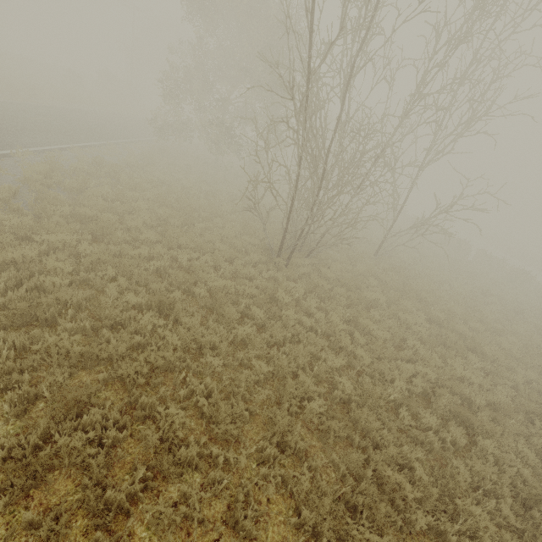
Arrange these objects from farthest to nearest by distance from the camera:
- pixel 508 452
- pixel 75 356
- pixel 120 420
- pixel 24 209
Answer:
pixel 24 209 → pixel 508 452 → pixel 75 356 → pixel 120 420

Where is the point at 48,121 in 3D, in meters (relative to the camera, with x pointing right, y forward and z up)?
(-13.78, 16.80, 9.26)

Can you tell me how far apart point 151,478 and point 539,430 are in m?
10.1

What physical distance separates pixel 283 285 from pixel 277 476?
523cm

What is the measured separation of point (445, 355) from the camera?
352 inches

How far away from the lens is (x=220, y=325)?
6984mm

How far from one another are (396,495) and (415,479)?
0.72 meters

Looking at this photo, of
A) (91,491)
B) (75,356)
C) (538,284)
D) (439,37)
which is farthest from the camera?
(538,284)

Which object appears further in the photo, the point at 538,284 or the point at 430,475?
the point at 538,284

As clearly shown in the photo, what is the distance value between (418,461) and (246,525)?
397 centimetres

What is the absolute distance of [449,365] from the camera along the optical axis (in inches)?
337

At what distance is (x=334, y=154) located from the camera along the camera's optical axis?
31.4 feet

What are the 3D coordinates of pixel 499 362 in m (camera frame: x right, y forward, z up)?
(8.05, 9.56, -3.24)

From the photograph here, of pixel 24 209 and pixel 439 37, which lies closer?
pixel 24 209

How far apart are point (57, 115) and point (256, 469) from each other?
81.8 ft

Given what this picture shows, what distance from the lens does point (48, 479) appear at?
322cm

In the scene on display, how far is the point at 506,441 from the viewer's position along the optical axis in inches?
247

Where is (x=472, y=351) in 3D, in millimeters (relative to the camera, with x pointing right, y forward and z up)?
(7549, 10172, -3036)

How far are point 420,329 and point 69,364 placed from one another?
10.2 m

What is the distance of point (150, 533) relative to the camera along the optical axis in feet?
10.9

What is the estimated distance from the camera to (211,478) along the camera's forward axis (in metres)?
4.03

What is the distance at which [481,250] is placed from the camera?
28.0m

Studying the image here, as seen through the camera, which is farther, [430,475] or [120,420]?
[430,475]
